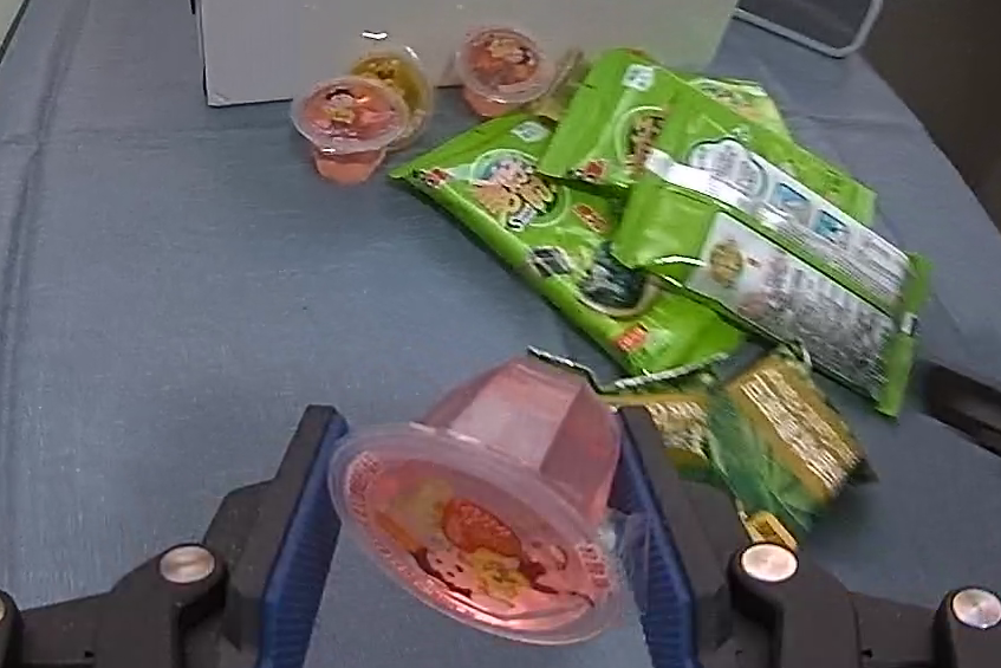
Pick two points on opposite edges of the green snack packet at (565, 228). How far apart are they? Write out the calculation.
Actual span ≈ 14.2 cm
Opposite edges: (454, 137), (719, 353)
Span in the image = √((719 − 454)² + (353 − 137)²) = 342 px
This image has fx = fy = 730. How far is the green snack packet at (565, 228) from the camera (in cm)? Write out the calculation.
Distance from the camera = focal length × actual span ÷ span in the image = 730 × 14.2 ÷ 342 = 30.3 cm
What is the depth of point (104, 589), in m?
0.176
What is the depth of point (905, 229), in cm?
36.0
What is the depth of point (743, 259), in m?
0.266
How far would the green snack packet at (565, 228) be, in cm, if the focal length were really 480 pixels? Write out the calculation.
Distance from the camera = focal length × actual span ÷ span in the image = 480 × 14.2 ÷ 342 = 19.9 cm
